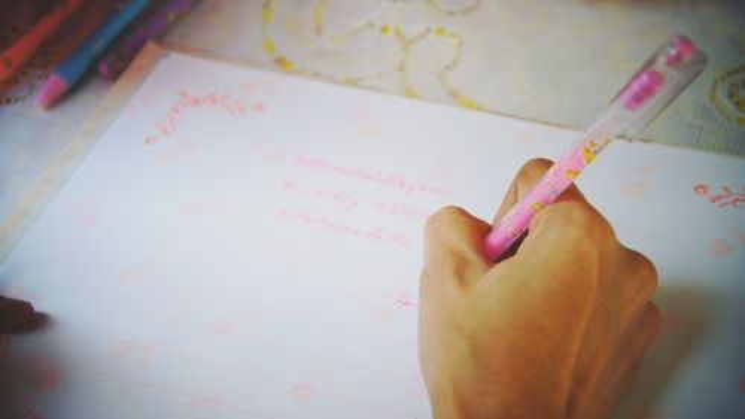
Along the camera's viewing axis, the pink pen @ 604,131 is 246 mm out.
